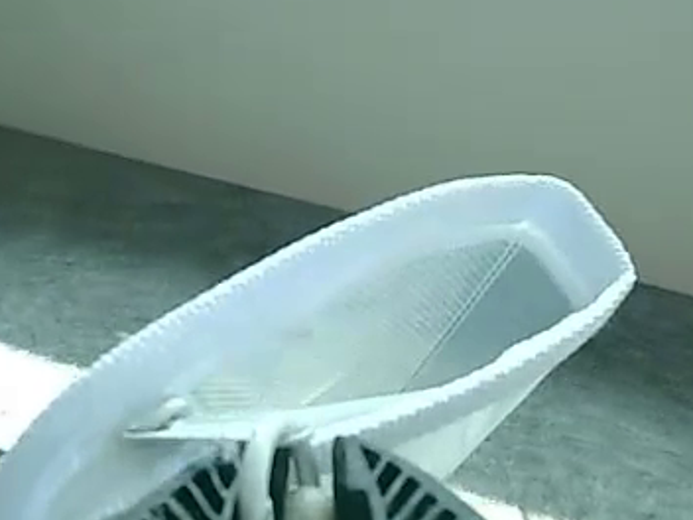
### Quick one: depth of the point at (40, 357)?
Approximately 425 mm.

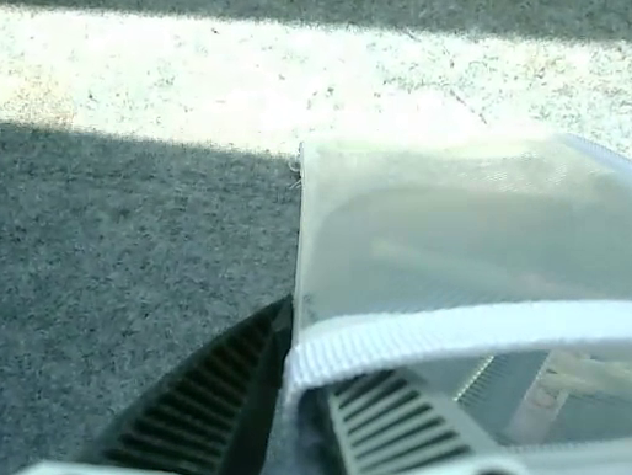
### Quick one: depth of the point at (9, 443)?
Approximately 262 mm.

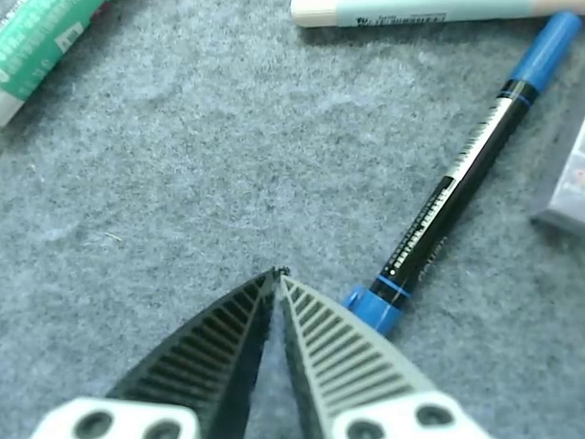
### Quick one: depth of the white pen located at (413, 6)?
Approximately 131 mm.

